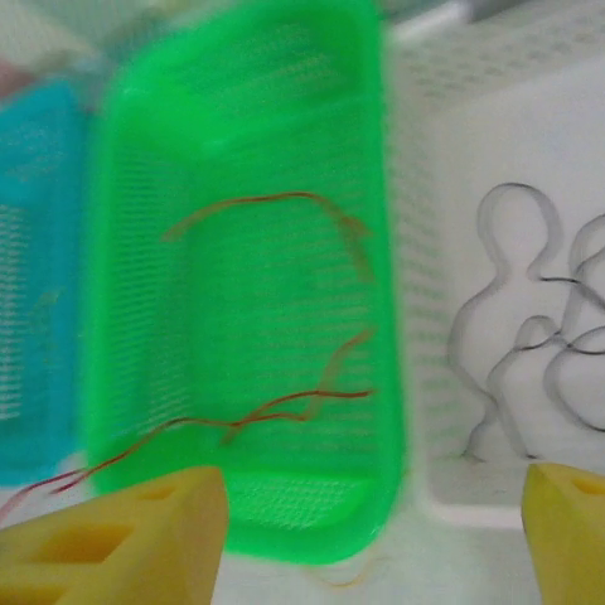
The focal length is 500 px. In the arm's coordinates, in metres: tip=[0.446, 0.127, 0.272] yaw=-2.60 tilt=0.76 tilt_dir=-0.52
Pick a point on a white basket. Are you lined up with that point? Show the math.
White basket: at (472, 114)
Spot straight below the gripper: (538, 421)
Offset right in the picture ≈ -0.030 m
Offset up in the picture ≈ 0.223 m
Picture right, in the arm's axes = (cos(yaw), sin(yaw)) = (cos(-2.60), sin(-2.60)) = (-0.857, -0.516)
Picture up, in the arm's axes = (-sin(yaw), cos(yaw)) = (0.516, -0.857)
Move = offset right * picture right + offset up * picture up = -0.030 * (-0.857, -0.516) + 0.223 * (0.516, -0.857) = (0.141, -0.176) m
Target = tip + move = (0.446, 0.127) + (0.141, -0.176) = (0.587, -0.049) m
Length of the move = sqrt(0.141^2 + (-0.176)^2) = 0.226 m
Lined up (within 0.02 m)? 0.226 >= 0.02, so no
